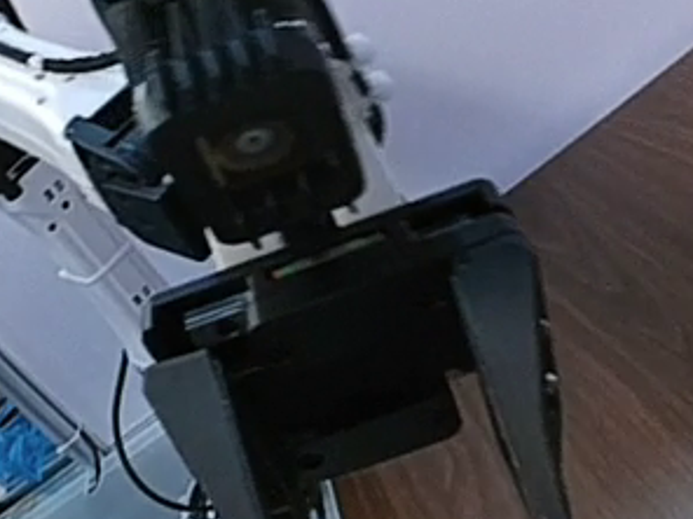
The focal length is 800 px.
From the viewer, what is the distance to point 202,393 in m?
0.181

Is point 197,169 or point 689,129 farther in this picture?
point 689,129

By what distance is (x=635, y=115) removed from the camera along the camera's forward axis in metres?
0.766

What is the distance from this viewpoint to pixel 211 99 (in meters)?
0.139

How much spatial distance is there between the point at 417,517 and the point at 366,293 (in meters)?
0.391

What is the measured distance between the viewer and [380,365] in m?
0.210

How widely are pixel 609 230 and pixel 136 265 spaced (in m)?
0.388

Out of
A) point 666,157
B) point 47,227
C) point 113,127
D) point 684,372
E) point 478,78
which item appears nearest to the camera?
point 113,127

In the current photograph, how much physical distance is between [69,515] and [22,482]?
18.2cm

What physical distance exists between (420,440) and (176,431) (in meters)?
0.078

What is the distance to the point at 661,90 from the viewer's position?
0.768 metres

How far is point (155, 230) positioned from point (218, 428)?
0.152m

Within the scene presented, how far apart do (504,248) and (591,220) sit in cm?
52.6

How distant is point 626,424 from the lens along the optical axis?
485 millimetres

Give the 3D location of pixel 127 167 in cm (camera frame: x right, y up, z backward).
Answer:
(-8.5, 3.6, -30.1)

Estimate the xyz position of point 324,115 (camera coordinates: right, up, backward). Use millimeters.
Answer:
(-4, 28, -152)

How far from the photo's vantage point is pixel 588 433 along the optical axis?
0.500 metres

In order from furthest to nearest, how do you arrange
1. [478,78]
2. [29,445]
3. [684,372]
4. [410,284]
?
[29,445]
[478,78]
[684,372]
[410,284]

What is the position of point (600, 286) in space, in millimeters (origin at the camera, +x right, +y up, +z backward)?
(200, -22, -606)

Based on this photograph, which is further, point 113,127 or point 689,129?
point 689,129

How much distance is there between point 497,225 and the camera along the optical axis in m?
0.191

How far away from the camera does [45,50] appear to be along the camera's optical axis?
0.381 m

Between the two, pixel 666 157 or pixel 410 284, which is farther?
pixel 666 157
